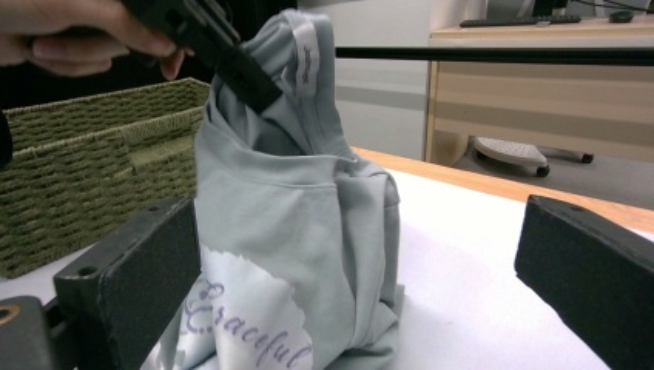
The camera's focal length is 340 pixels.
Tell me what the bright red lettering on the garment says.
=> The lettering is not bright red but purplish-blue, and it appears to read "Graciful".
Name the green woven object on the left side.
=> A woven basket
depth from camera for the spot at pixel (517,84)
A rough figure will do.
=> 1.24 m
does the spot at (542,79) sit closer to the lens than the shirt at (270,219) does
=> Nope
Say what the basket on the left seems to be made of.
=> It seems to be made of woven, rope-like fiber.
